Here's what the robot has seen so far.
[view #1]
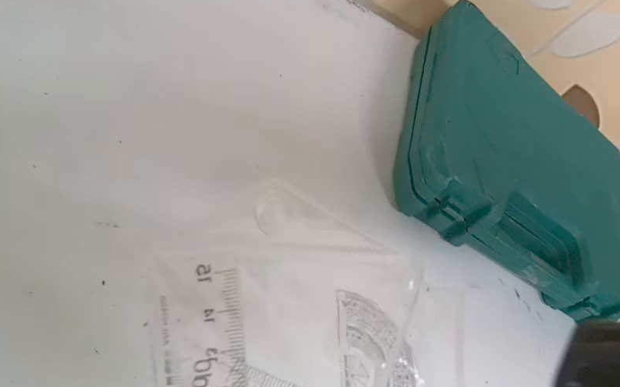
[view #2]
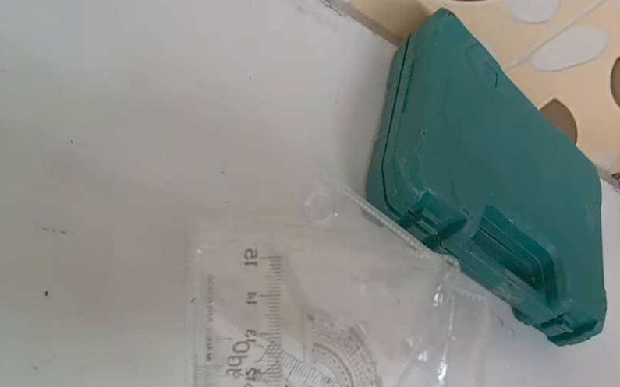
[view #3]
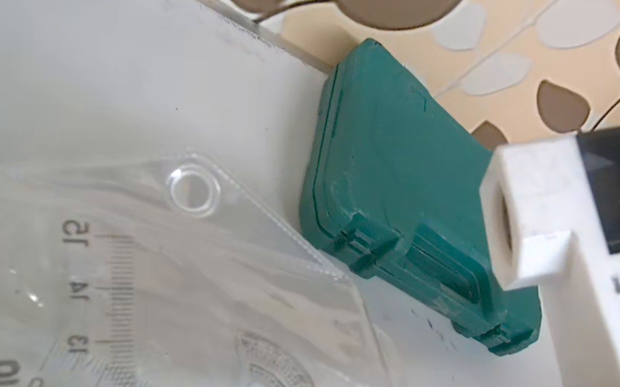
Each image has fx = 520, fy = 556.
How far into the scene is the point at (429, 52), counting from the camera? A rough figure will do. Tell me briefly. Looks like 54 cm.
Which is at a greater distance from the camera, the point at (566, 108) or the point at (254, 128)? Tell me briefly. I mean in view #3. My answer is the point at (566, 108).
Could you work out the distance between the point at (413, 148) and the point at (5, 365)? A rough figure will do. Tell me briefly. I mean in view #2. Around 24 cm.
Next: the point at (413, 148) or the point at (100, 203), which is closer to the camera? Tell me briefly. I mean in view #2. Going with the point at (100, 203).
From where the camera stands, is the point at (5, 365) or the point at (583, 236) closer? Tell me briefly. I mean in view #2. The point at (5, 365).
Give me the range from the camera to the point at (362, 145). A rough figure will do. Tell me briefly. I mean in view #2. Close to 41 cm.
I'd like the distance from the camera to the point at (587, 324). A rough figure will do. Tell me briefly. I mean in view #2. Approximately 40 cm.
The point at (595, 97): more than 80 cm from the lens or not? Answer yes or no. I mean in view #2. No.
